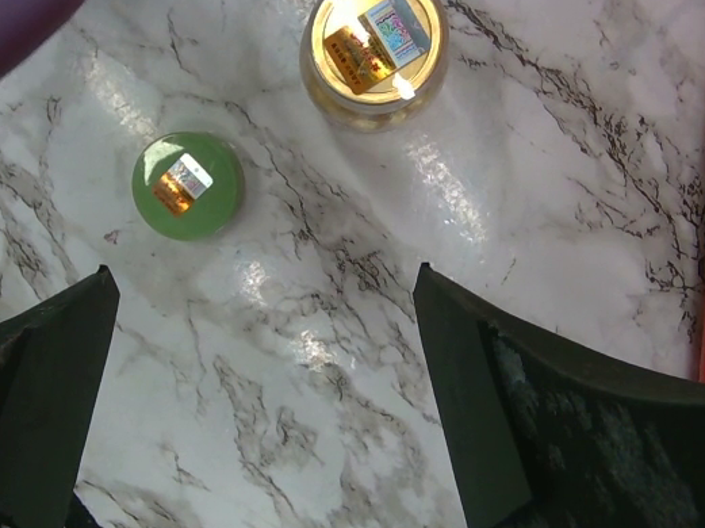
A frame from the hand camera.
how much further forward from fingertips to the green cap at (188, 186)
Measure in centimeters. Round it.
Something like 8 centimeters.
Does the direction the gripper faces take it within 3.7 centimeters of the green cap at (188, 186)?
Nope.
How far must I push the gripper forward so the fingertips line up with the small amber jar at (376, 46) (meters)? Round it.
0.05 meters in the pointing direction.
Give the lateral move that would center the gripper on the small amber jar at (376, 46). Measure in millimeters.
32 millimeters to the right, roughly.
